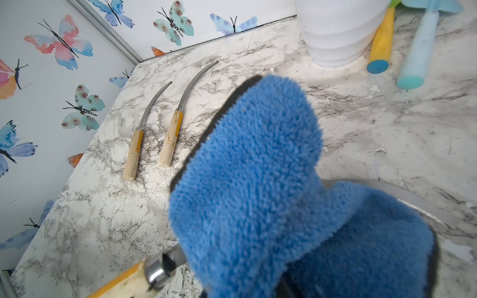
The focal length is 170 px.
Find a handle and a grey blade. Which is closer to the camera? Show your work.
Handle: pixel (413, 75), depth ≈ 20.5 cm
Grey blade: pixel (149, 106), depth ≈ 47.9 cm
Depths: 20.5 < 47.9
Answer: handle
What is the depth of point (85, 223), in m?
0.389
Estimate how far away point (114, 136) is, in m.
0.502
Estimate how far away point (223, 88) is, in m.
0.384
